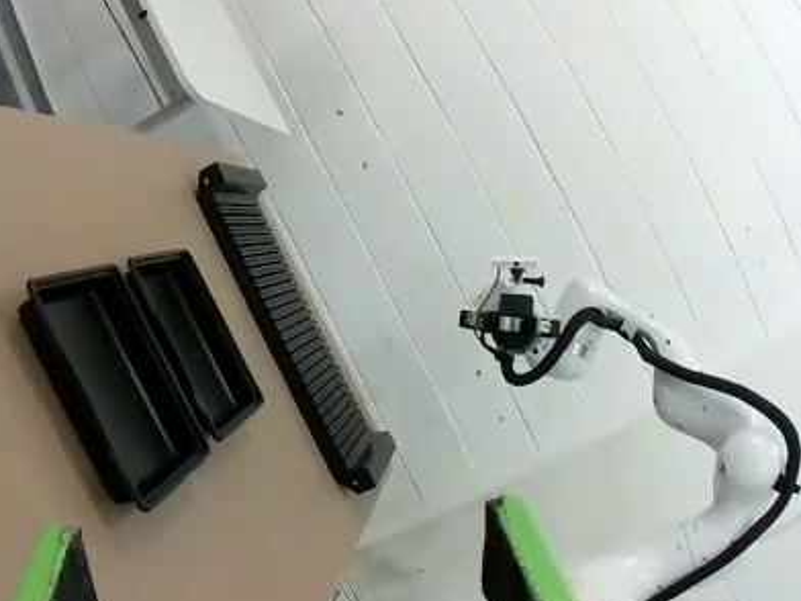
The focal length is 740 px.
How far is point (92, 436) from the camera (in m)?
0.522
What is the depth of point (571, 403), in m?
2.006
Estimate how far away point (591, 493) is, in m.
1.989
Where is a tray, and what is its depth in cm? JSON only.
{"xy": [117, 389], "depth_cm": 59.6}
